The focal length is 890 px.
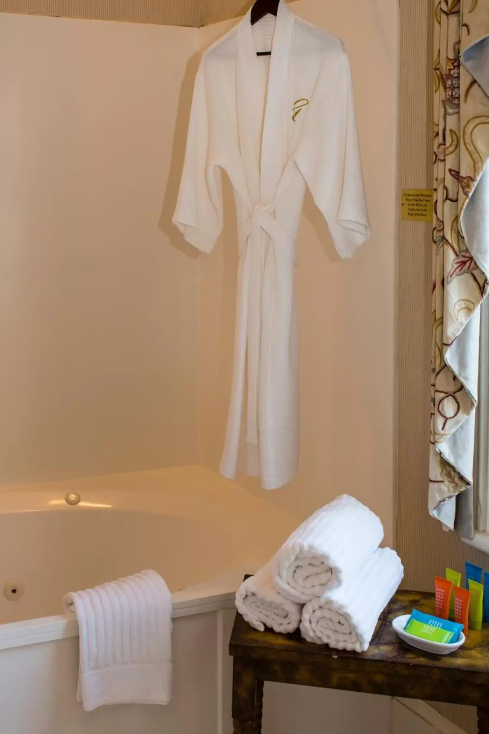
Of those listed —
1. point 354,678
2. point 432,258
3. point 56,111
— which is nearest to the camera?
point 354,678

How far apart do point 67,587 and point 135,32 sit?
74.5 inches

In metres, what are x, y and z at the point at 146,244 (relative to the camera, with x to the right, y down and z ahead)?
(-0.35, -0.44, 3.15)

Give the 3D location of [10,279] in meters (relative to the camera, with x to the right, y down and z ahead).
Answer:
(-0.79, -0.30, 2.95)

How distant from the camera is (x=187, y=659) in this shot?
82.1 inches

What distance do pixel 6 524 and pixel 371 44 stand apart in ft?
5.96

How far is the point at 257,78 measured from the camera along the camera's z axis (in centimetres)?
232

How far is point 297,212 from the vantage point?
2.32m

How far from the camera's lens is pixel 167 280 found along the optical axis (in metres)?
3.21

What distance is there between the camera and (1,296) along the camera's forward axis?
9.66 feet

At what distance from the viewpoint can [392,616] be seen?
1.87m

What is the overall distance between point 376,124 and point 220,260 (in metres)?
0.98

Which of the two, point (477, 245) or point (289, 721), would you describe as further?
point (289, 721)

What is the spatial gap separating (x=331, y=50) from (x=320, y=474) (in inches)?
45.8

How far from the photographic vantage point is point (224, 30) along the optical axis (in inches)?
118

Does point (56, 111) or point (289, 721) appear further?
point (56, 111)

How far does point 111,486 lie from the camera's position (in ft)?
10.1

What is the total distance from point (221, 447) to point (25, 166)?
1.18m

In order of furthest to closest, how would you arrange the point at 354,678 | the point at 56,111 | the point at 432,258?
the point at 56,111 → the point at 432,258 → the point at 354,678

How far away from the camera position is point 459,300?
6.00ft

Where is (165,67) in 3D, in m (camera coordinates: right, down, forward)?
(-0.28, -1.05, 3.11)

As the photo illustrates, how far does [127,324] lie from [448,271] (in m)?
1.57

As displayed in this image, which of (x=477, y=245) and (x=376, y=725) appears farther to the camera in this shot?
(x=376, y=725)
